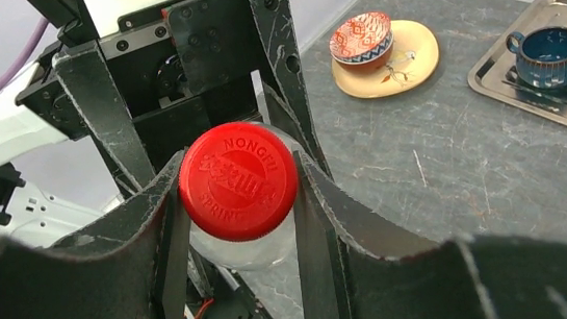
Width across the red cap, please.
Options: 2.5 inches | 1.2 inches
1.2 inches
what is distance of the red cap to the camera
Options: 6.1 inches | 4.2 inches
4.2 inches
